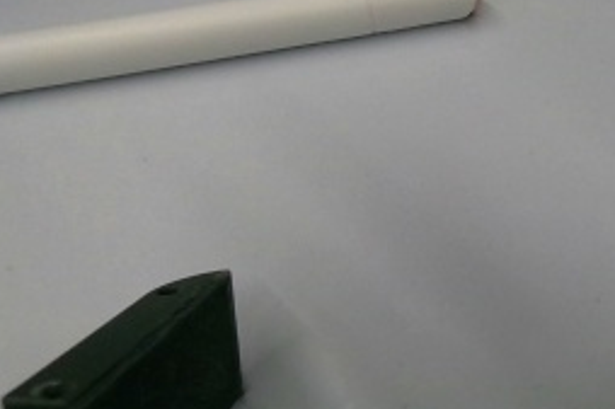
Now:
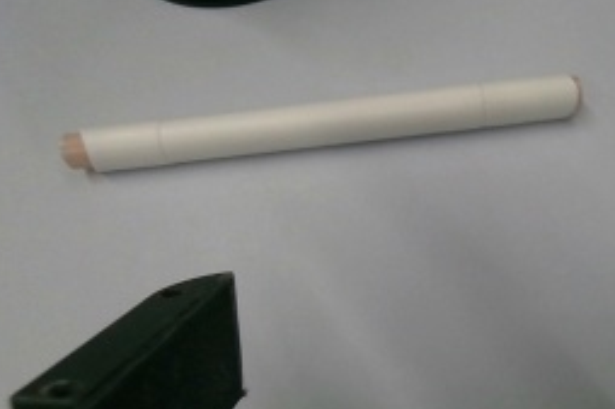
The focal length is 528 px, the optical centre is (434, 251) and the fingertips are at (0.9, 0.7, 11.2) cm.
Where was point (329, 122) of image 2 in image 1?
[187, 35]
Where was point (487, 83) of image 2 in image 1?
out of view
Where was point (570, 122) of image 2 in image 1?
[470, 23]
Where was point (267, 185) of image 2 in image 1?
[119, 116]
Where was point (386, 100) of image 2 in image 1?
[254, 5]
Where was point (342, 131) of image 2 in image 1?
[205, 46]
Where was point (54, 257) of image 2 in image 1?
out of view
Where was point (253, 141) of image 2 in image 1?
[94, 62]
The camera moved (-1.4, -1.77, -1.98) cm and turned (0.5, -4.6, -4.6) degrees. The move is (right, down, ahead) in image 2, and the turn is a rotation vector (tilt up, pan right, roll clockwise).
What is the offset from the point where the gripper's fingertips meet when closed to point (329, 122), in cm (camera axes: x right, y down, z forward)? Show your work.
In image 1: (187, 35)
Lens distortion: small
Corrected for the turn = (187, 35) rotated by (-0.5, 4.6, 4.6) degrees = (255, 30)
Shift in y = 30 - 122 = -92 px
Pixels from centre = 30 - 251 = -221 px
Depth = (focal length × move down - pixels from centre × move ahead) / shift = (528 × (-1.77) - (-221) × (-1.98)) / (-92) = (-934.56 - 437.58) / (-92) = -1372.14 / (-92) = 14.9 cm
Right of the camera = (x - centre x) × depth / focal length = (329 - 434) × 14.9 / 528 = -3.0 cm
Down from the camera = (y - centre y) × depth / focal length = (122 - 251) × 14.9 / 528 = -3.6 cm
Offset = (right, down, depth) - fingertips = (-3.0, -3.6, 14.9) - (0.9, 0.7, 11.2) = (-3.9, -4.3, 3.7) cm
Is that point where the fingertips would close? no
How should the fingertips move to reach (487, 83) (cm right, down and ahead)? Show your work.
In image 1: out of view, so can't triangulate
Estimated depth ≈ 14.8 cm
Right of the camera = (x - centre x) × depth / focal length = (487 - 434) × 14.8 / 528 = 1.5 cm
Down from the camera = (y - centre y) × depth / focal length = (83 - 251) × 14.8 / 528 = -4.7 cm
Offset = (right, down, depth) - fingertips = (1.5, -4.7, 14.8) - (0.9, 0.7, 11.2) = (0.6, -5.4, 3.6) cm
Is that point where the fingertips would close? no
